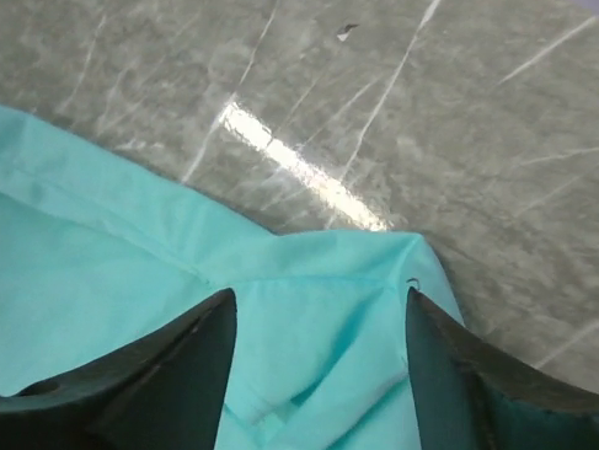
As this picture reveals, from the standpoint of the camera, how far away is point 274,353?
0.290 m

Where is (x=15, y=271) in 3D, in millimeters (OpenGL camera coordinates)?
(-219, -36, -386)

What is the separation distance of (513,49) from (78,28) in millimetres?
323

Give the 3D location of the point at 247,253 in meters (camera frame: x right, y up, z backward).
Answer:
(-0.031, -0.018, -0.298)

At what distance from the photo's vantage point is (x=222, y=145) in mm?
344

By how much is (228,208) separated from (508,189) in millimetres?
177

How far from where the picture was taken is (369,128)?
314 millimetres

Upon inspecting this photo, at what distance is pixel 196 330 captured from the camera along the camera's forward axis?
0.110m

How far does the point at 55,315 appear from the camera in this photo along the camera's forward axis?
371mm

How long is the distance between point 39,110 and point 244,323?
246 millimetres

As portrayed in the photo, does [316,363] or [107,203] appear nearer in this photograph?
[316,363]

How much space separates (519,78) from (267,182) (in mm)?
173

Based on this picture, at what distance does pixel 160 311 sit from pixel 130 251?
0.049 meters

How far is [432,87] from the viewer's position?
304 millimetres

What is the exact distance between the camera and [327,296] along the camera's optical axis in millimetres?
289

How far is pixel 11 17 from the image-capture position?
41.4 centimetres

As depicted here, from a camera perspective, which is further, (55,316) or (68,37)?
(68,37)

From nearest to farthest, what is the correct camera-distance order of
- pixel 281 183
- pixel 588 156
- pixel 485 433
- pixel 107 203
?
1. pixel 485 433
2. pixel 588 156
3. pixel 281 183
4. pixel 107 203

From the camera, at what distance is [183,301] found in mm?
341

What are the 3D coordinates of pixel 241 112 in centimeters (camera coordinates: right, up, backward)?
(-4.0, 7.8, -34.3)

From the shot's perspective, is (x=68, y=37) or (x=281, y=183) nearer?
(x=281, y=183)

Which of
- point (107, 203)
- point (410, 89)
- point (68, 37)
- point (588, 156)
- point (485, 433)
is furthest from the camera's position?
point (68, 37)
